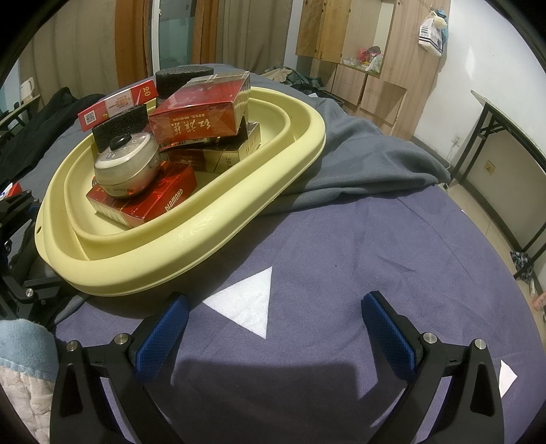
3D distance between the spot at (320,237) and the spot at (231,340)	91 mm
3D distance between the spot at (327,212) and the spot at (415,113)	1840 mm
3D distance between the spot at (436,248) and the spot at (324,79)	2062 mm
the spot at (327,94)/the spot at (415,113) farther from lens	the spot at (327,94)
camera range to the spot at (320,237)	149 mm
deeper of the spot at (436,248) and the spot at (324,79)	the spot at (324,79)
